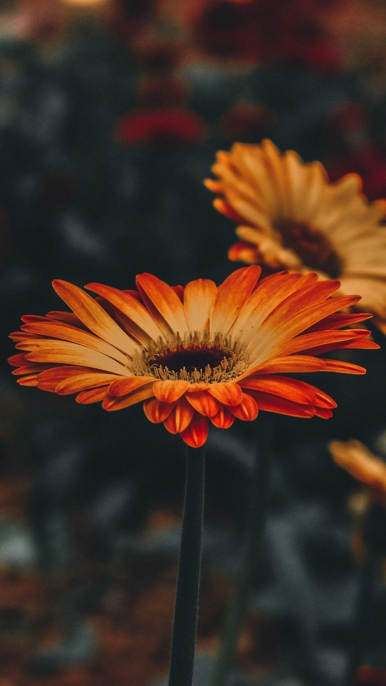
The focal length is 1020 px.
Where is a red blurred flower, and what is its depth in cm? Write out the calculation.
Position in the image: (161, 128)
Edges: (115, 129), (205, 127)
Size in the image = sqrt((205 - 115)^2 + (129 - 127)^2) = 90 px
Actual size ≈ 8.7 cm
Depth = focal length * actual size / size in the image = 1020 * 8.7 / 90 = 98.6 cm
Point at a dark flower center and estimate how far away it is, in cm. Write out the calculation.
Position in the image: (189, 358)
Edges: (150, 362), (230, 355)
Size in the image = sqrt((230 - 150)^2 + (362 - 355)^2) = 80 px
Actual size ≈ 2.3 cm
Depth = focal length * actual size / size in the image = 1020 * 2.3 / 80 = 29.3 cm
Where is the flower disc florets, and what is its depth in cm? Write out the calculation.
Position in the image: (191, 359)
Edges: (132, 361), (247, 357)
Size in the image = sqrt((247 - 132)^2 + (361 - 357)^2) = 115 px
Actual size ≈ 3.3 cm
Depth = focal length * actual size / size in the image = 1020 * 3.3 / 115 = 29.3 cm
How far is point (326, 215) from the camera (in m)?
0.442
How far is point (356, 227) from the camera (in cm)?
42.9
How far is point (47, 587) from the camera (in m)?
0.802
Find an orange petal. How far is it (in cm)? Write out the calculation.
Position in the image: (75, 337)
Edges: (24, 324), (126, 356)
Size in the image = sqrt((126 - 24)^2 + (356 - 324)^2) = 107 px
Actual size ≈ 2.8 cm
Depth = focal length * actual size / size in the image = 1020 * 2.8 / 107 = 26.7 cm
